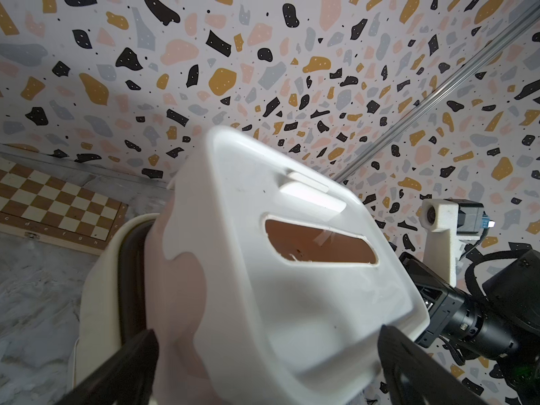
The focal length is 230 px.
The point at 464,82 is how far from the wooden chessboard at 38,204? 115 centimetres
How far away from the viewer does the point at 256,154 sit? 15 centimetres
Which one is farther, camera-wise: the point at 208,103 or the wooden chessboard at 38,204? the point at 208,103
